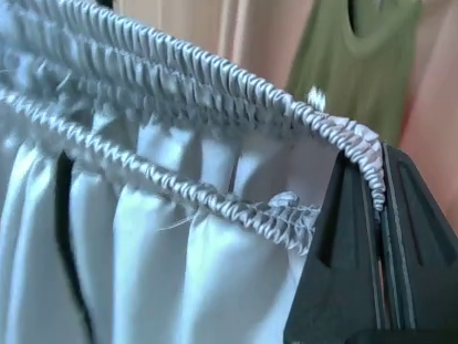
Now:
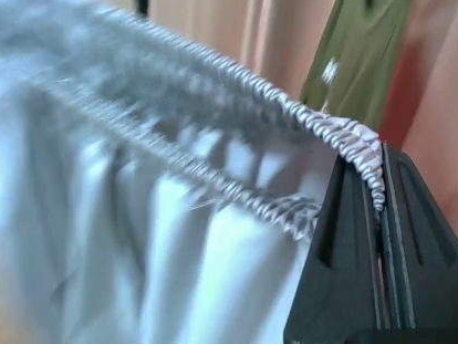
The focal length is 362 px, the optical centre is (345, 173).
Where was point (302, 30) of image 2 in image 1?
[279, 50]
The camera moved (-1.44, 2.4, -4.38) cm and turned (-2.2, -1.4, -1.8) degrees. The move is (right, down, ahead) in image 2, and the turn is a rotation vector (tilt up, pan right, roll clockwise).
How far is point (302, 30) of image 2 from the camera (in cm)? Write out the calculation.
Same point in image 1: (279, 50)
Lens distortion: small
With the camera's turn undone = (279, 50) rotated by (2.2, 1.4, 1.8) degrees = (291, 33)
Parallax in x = 291 - 302 = -11 px
Pixels from centre = 291 - 345 = -54 px
Depth = (focal length * move right - pixels from centre * move ahead) / parallax = (362 * (-1.44) - (-54) * (-4.38)) / (-11) = (-521.28 - 236.52) / (-11) = -757.8 / (-11) = 68.9 cm
